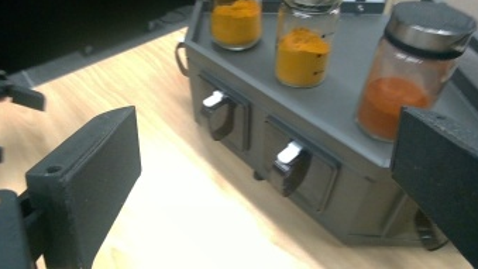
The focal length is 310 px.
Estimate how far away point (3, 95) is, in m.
0.378
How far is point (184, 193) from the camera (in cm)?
36.0
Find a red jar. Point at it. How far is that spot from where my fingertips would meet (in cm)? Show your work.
Where the fingertips would meet: pixel (263, 123), depth ~ 11.2 cm
Red jar: pixel (412, 72), depth ~ 22.4 cm
Ahead = object depth - fingertip depth = 22.4 - 11.2 = 11.2 cm
Right of the fingertips ~ 11.9 cm
Down from the fingertips ~ -2.9 cm
Total distance = sqrt(ahead**2 + right**2 + down**2) = sqrt(11.2**2 + 11.9**2 + (-2.9)**2) = 16.6 cm
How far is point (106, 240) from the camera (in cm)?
31.7
